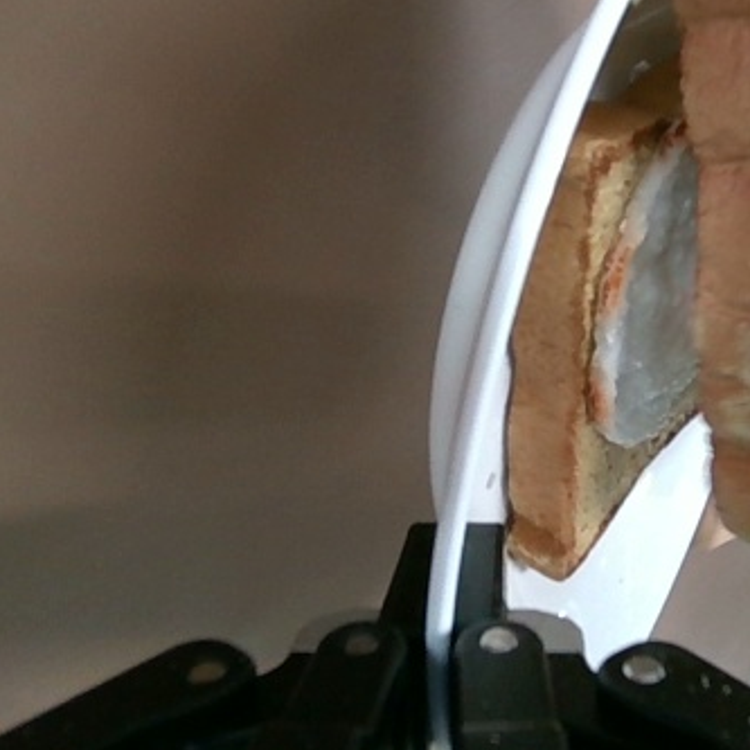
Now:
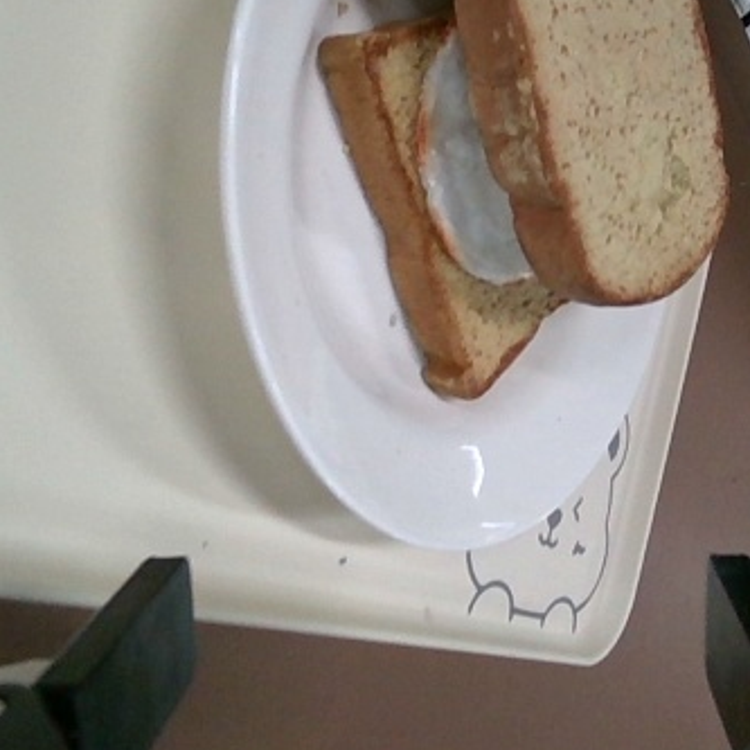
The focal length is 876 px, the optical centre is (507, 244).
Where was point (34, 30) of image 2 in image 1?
out of view
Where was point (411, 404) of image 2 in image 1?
out of view
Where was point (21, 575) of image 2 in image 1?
out of view
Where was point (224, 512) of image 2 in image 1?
out of view
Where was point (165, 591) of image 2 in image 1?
on the gripper
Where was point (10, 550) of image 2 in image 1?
out of view
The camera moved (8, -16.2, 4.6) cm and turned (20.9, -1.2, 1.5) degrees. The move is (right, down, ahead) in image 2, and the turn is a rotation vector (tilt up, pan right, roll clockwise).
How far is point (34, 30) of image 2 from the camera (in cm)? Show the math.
Same point in image 1: out of view, so can't triangulate
Depth by eye ~ 17.3 cm
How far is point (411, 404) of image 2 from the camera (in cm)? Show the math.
Same point in image 1: out of view, so can't triangulate
Depth by eye ~ 26.7 cm
